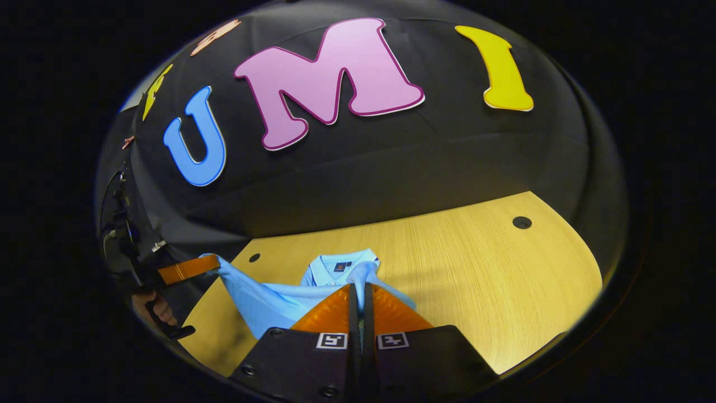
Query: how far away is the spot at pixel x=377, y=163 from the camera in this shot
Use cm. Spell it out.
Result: thirty-seven centimetres
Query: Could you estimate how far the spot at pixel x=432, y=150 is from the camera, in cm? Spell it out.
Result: thirty-four centimetres
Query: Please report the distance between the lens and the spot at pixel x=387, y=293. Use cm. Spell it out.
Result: twelve centimetres
